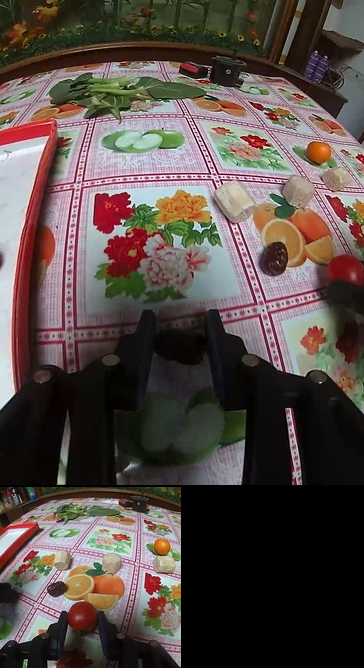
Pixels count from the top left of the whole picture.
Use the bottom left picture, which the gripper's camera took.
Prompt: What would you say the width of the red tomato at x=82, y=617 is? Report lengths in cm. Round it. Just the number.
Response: 3

